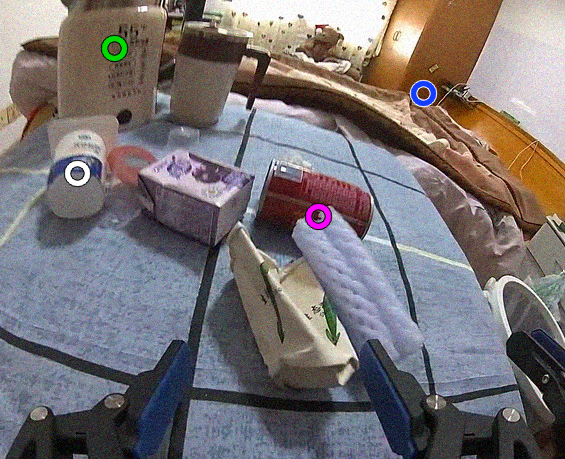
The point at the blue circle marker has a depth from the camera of 72 inches.
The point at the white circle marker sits 6 inches from the camera.
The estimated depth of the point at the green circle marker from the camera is 9 inches.
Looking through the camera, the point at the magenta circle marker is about 8 inches away.
